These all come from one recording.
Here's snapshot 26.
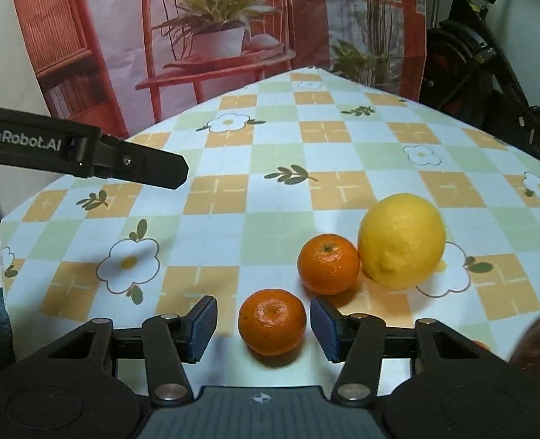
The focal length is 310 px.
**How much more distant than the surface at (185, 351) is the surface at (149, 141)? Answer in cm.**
about 28.1 cm

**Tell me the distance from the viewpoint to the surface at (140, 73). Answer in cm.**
about 72.2 cm

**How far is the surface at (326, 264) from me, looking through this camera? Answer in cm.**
about 17.3 cm

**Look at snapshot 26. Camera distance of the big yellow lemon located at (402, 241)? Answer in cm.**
about 15.5 cm

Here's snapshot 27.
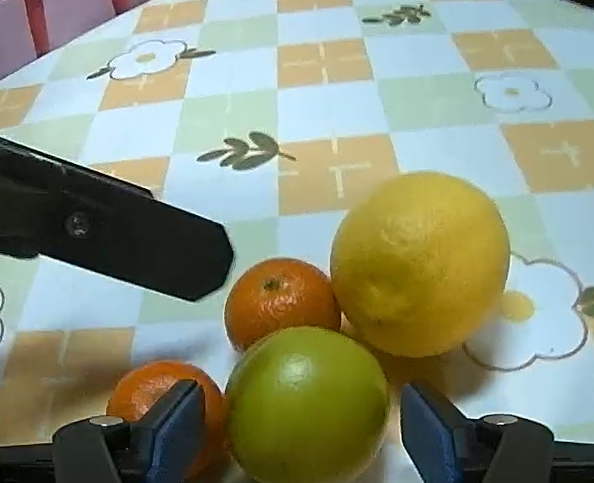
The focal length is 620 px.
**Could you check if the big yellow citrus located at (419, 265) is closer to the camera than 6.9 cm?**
no

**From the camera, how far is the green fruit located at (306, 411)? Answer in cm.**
about 12.9 cm

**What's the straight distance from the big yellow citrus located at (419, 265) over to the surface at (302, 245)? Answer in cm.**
about 8.7 cm

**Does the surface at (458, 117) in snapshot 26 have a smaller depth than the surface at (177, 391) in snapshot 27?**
no

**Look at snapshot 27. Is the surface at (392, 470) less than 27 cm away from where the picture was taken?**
yes

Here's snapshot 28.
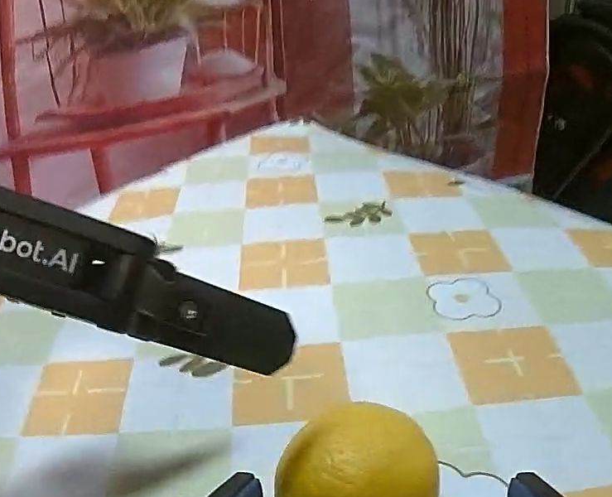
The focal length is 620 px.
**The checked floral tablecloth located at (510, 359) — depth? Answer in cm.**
about 28.8 cm

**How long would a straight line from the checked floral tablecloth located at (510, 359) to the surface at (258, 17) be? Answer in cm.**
about 72.9 cm

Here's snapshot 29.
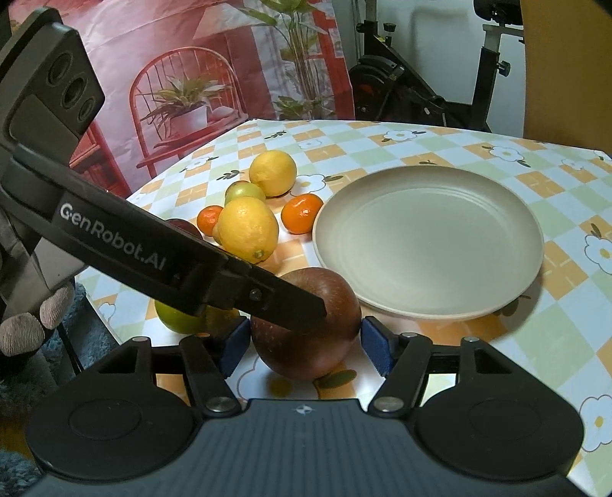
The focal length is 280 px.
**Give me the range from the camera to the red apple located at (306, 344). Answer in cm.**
about 12.0 cm

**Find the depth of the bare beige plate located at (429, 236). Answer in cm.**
about 22.6 cm

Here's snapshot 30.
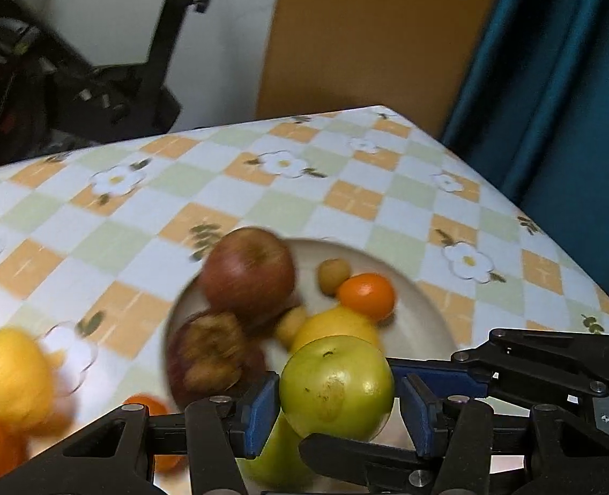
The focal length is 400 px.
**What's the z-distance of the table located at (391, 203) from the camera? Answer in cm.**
about 41.4 cm

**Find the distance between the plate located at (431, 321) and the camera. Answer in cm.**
about 27.7 cm

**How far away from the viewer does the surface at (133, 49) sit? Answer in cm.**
about 106.2 cm

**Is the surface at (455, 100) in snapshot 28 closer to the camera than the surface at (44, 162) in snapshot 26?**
no

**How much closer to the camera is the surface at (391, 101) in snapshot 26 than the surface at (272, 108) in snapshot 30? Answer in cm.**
22.5 cm

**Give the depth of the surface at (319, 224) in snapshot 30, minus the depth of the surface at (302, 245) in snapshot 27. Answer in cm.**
11.8 cm

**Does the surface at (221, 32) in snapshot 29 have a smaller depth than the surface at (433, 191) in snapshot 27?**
no

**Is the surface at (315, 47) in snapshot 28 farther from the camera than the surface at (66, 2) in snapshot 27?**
yes

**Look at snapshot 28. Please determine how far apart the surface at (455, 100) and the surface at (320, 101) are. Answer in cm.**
about 24.6 cm

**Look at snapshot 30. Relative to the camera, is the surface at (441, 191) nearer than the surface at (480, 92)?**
yes

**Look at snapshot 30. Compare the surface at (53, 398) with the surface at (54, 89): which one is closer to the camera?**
the surface at (53, 398)

